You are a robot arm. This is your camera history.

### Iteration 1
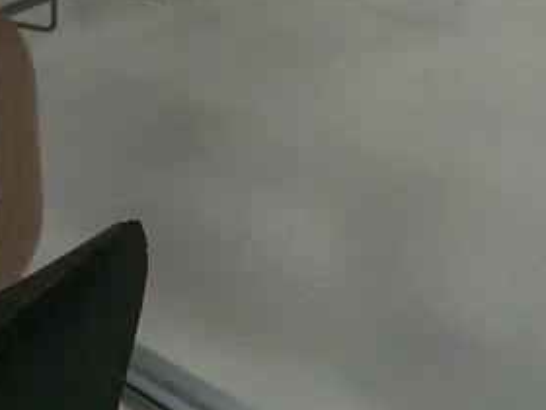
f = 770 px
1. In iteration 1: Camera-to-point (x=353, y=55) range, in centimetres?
44 centimetres

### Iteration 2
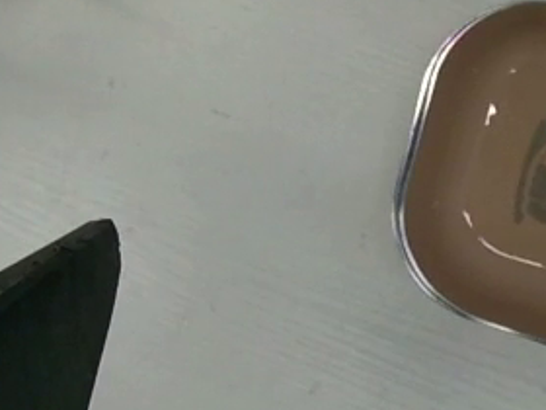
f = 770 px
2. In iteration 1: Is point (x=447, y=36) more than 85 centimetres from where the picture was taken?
no

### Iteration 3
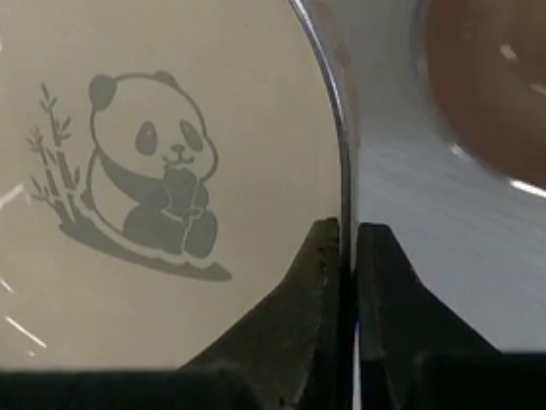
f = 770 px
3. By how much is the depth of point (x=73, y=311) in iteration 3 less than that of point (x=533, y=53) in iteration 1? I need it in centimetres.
18 centimetres
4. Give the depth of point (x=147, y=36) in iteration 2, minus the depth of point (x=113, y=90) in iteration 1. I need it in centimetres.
-16 centimetres

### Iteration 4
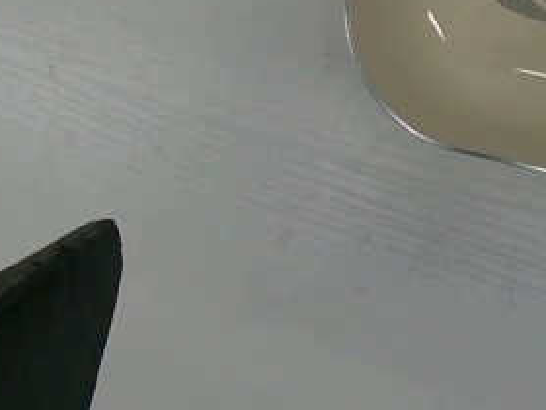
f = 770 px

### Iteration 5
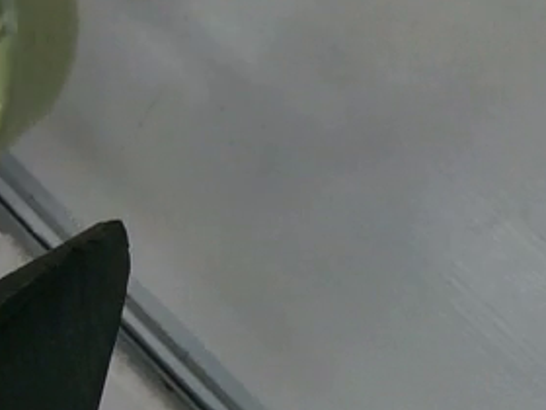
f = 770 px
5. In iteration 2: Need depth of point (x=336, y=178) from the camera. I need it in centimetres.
38 centimetres
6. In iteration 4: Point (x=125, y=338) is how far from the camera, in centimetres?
36 centimetres
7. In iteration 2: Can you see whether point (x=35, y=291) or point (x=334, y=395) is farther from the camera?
point (x=334, y=395)
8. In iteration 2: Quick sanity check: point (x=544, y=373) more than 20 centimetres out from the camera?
yes
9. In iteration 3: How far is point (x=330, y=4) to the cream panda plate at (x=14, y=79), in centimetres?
14 centimetres
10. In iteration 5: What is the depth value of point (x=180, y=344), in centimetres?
46 centimetres
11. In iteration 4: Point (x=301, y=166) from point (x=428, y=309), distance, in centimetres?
8 centimetres
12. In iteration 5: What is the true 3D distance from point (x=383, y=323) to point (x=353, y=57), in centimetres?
14 centimetres
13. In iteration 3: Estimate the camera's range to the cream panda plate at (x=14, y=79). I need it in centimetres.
19 centimetres
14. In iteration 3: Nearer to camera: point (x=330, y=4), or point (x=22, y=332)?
point (x=22, y=332)
